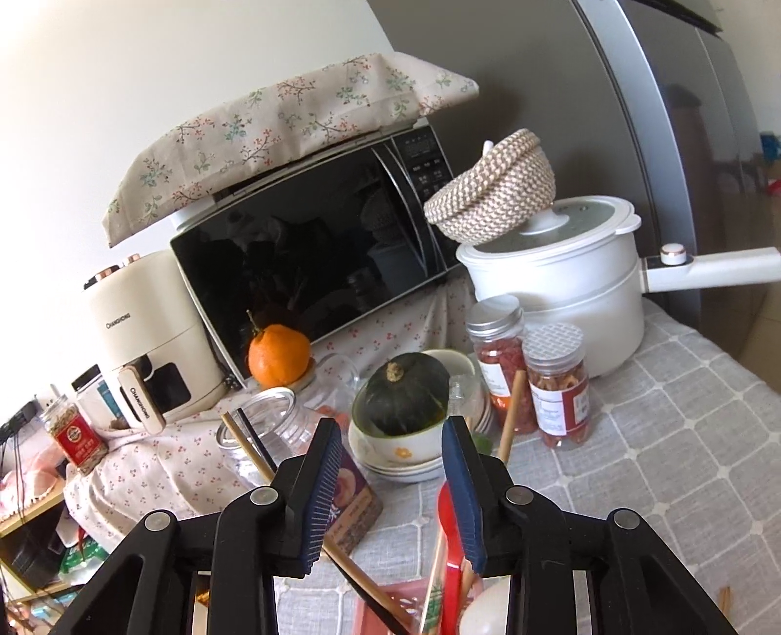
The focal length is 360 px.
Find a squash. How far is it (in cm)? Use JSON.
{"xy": [405, 397], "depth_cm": 36.4}
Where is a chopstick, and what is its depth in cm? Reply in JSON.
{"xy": [400, 623], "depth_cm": 16.3}
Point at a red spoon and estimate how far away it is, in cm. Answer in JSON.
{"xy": [451, 598], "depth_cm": 15.1}
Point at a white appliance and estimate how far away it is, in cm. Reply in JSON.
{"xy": [158, 365], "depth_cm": 50.8}
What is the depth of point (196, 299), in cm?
46.6
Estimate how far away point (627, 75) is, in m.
0.325
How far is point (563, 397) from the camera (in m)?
0.295
